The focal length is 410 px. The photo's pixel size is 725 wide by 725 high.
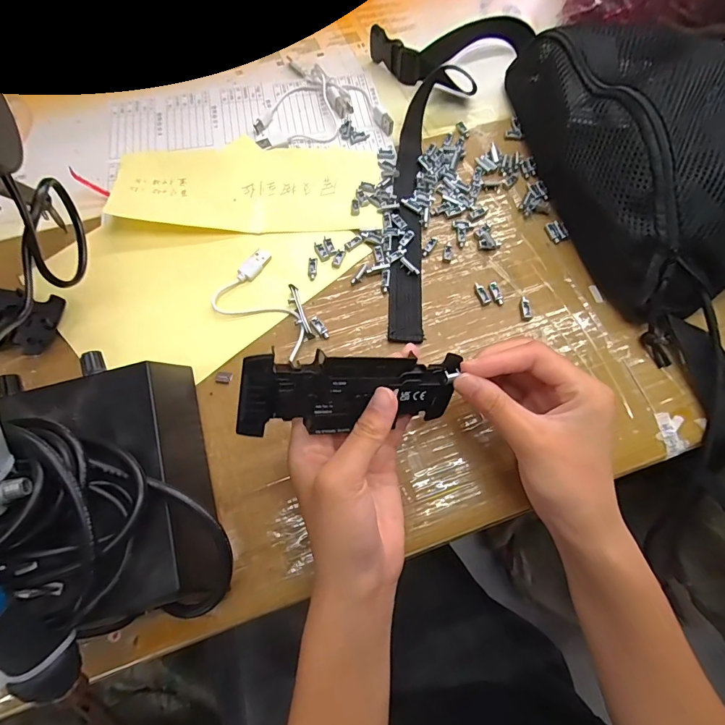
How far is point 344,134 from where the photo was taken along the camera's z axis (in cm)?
37.6

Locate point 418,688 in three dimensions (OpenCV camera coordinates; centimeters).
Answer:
(4.9, 28.6, 36.3)

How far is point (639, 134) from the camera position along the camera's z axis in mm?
278

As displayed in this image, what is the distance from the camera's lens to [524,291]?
319 mm

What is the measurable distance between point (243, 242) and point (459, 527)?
10.32 inches

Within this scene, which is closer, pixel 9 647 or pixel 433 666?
pixel 9 647

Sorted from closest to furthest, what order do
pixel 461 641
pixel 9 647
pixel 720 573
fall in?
1. pixel 9 647
2. pixel 461 641
3. pixel 720 573

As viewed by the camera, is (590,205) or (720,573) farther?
(720,573)

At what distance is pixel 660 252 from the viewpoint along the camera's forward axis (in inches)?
11.01

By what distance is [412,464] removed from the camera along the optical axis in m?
0.269

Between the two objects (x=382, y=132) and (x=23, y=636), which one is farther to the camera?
(x=382, y=132)

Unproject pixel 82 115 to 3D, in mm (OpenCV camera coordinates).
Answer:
(-260, -230, 385)

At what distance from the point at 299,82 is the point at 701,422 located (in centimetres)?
44.6

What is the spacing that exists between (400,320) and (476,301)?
0.062 metres

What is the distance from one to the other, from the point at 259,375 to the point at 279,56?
1.275ft

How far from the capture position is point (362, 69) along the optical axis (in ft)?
1.356

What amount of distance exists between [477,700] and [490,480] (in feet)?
0.778

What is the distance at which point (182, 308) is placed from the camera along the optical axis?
304mm

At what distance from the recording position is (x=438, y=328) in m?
0.304

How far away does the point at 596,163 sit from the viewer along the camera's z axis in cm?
29.6

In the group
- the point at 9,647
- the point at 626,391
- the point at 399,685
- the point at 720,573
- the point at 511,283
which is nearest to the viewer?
the point at 9,647

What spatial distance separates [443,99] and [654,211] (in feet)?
0.748

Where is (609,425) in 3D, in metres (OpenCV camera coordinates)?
(0.131, 0.034, 0.220)
